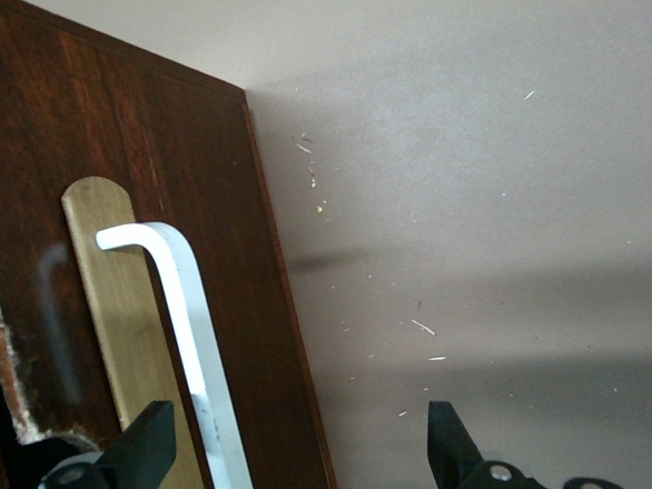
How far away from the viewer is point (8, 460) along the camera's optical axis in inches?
4.93

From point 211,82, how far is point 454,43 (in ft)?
0.48

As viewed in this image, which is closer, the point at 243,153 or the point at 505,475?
the point at 505,475

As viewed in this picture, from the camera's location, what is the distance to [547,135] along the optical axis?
0.787 feet

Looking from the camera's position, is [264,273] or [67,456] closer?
[67,456]

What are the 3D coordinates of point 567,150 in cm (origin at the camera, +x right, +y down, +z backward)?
(13.4, -5.2, -23.7)

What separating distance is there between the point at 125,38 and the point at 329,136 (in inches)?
7.39

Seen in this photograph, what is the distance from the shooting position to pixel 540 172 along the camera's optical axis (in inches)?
9.59

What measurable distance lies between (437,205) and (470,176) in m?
0.03

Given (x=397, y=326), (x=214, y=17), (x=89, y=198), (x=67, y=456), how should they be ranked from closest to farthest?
(x=67, y=456) → (x=89, y=198) → (x=397, y=326) → (x=214, y=17)

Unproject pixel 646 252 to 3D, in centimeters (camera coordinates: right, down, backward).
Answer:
(17.3, 0.4, -22.9)

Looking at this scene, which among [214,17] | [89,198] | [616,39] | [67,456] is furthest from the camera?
[214,17]

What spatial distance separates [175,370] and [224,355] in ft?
0.16

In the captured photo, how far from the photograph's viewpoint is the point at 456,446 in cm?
11.7

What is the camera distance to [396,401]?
0.956ft

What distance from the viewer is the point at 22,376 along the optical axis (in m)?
0.13

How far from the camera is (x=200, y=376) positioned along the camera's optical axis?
15.1 centimetres

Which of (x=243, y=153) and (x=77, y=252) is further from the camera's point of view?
(x=243, y=153)

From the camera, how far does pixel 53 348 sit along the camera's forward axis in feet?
0.45

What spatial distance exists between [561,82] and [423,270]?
13.1 cm

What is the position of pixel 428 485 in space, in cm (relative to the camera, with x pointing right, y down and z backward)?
(7.1, 16.6, -29.0)

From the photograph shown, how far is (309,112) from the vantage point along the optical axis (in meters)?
0.29

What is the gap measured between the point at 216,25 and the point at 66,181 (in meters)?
0.20
